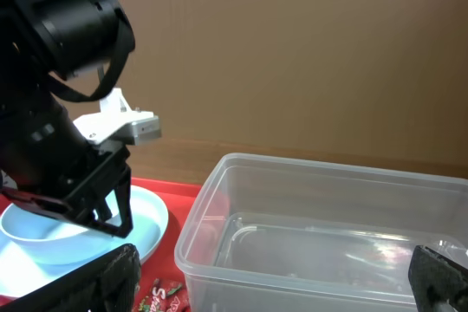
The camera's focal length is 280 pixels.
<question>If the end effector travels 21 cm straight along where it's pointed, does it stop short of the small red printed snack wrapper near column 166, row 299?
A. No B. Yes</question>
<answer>A</answer>
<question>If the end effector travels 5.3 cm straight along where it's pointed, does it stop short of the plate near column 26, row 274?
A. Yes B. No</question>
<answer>A</answer>
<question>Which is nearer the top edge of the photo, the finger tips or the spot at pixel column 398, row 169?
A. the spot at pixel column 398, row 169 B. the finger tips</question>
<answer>A</answer>
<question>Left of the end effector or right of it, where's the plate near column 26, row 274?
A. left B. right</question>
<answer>A</answer>
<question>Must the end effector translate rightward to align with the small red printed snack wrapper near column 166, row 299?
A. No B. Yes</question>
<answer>A</answer>
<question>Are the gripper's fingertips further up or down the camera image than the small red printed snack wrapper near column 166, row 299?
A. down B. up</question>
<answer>B</answer>
